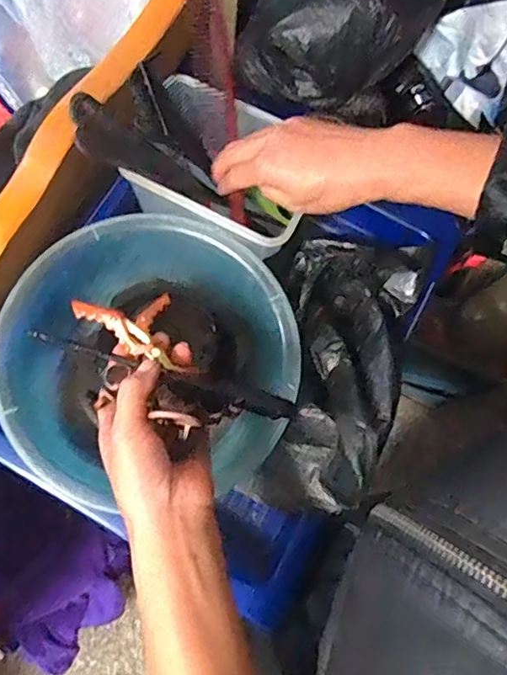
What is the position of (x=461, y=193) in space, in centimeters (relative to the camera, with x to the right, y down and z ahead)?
(13.2, -9.4, 36.0)

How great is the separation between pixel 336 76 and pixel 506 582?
17.58 inches

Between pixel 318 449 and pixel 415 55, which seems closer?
pixel 318 449

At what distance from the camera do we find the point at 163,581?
0.307 metres

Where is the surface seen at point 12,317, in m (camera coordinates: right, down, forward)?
(-0.198, -0.017, 0.434)

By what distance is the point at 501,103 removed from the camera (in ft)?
1.852

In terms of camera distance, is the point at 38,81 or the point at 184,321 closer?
the point at 184,321

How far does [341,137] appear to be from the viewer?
0.375 m

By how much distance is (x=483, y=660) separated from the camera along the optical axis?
0.203m

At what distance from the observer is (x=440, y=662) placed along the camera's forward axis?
8.22 inches

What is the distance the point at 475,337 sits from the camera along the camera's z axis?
37.74 inches

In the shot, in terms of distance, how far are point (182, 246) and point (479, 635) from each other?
36.1 cm

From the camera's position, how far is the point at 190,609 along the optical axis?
304 mm

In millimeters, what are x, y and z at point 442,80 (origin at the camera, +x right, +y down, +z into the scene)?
(192, -266, 570)

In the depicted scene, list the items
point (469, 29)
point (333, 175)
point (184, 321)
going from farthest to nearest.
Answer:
point (469, 29)
point (184, 321)
point (333, 175)

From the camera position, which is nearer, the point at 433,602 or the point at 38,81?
the point at 433,602

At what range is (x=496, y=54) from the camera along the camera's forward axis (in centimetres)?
55.6

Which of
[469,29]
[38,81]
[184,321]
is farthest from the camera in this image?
[38,81]

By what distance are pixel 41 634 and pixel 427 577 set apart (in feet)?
2.771

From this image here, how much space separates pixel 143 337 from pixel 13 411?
12.5cm

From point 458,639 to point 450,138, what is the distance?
0.288 m

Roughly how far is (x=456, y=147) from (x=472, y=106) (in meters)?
0.264

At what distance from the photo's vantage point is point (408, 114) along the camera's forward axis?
0.598 metres
